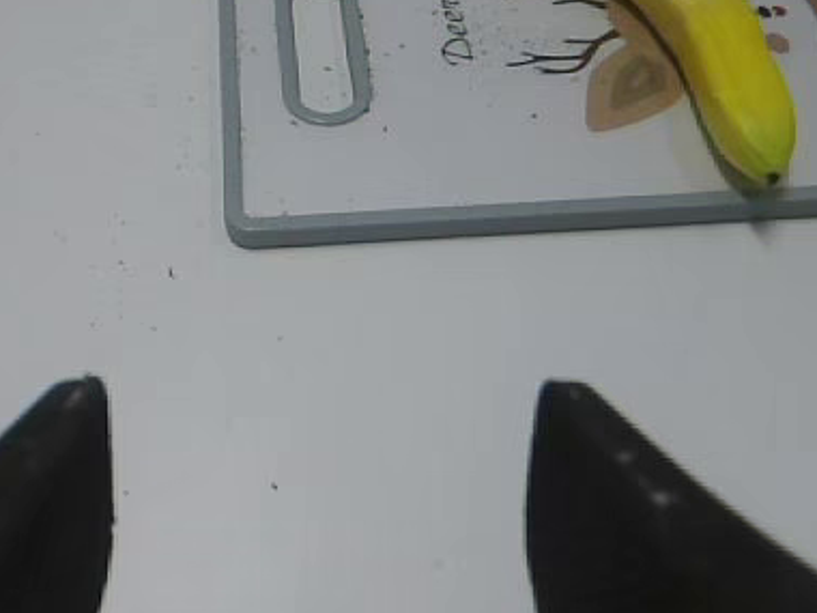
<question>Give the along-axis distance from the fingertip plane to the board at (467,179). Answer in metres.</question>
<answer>about 0.306 metres</answer>
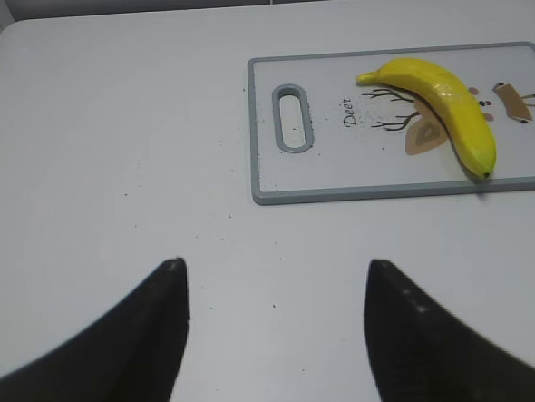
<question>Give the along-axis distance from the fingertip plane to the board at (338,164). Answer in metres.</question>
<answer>about 0.315 metres</answer>
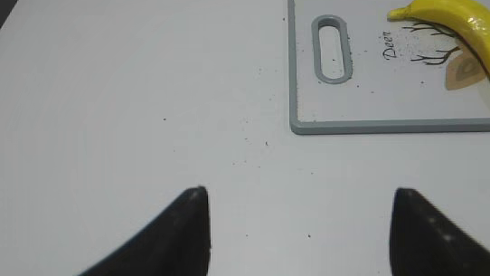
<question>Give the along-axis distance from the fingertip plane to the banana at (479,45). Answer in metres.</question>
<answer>about 0.349 metres</answer>
